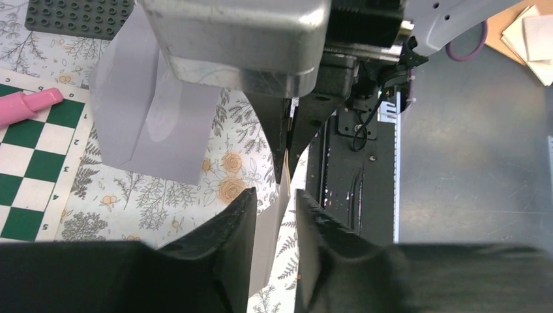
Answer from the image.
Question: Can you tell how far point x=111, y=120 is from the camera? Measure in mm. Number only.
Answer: 372

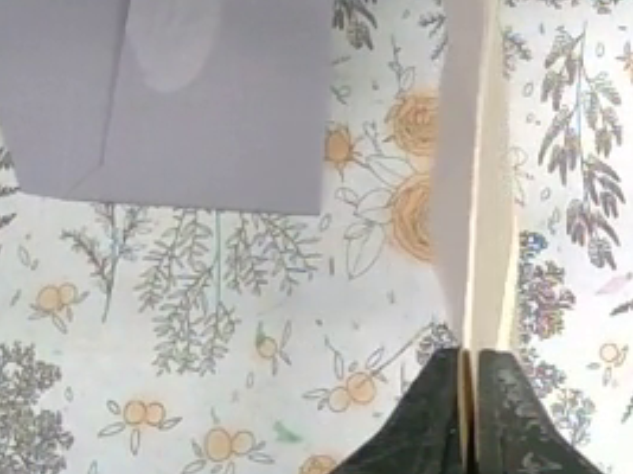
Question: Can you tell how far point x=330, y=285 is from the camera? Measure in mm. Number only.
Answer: 429

